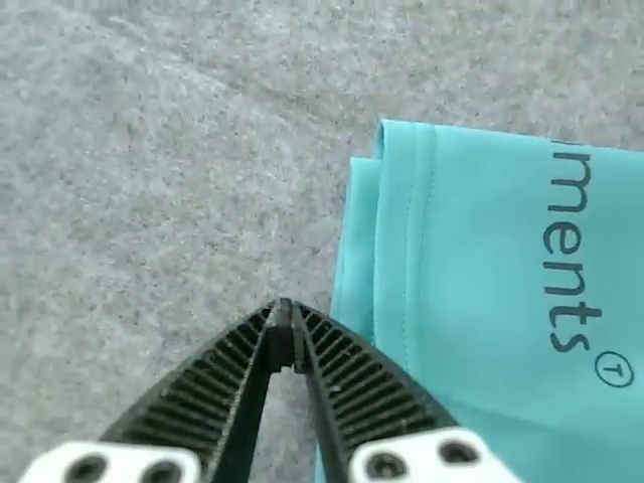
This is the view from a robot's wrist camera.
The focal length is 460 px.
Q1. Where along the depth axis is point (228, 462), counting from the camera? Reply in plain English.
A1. From where the picture was taken, point (228, 462) is about 3.2in away.

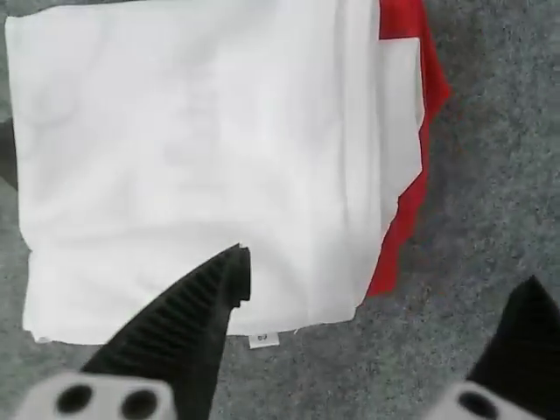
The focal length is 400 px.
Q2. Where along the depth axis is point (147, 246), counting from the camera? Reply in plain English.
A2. From where the picture was taken, point (147, 246) is about 6.7in away.

